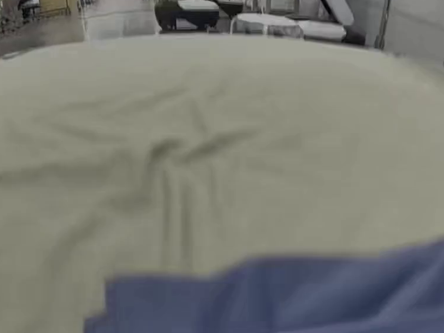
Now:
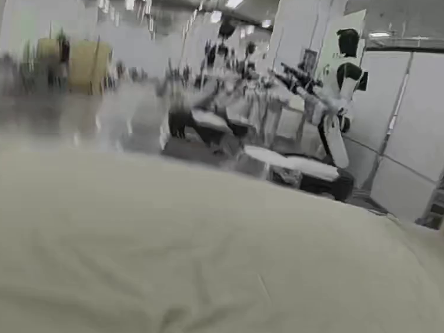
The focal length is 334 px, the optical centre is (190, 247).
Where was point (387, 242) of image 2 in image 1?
[409, 76]
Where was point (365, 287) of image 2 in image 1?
[392, 109]
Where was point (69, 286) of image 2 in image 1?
[43, 150]
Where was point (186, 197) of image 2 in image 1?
[175, 56]
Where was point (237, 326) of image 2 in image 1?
[245, 149]
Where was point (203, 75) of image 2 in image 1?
out of view
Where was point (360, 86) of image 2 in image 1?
out of view
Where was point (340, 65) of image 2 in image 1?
out of view
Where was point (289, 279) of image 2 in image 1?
[301, 104]
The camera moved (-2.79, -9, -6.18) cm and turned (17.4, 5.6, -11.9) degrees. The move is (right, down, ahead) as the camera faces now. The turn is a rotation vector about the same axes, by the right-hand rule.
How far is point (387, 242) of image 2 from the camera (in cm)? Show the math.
In image 1: (409, 76)
Lens distortion: too large to triangulate
Depth by eye ≈ 92.2 cm
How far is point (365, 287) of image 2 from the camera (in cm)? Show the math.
In image 1: (392, 109)
Lens distortion: too large to triangulate
Depth by eye ≈ 61.4 cm
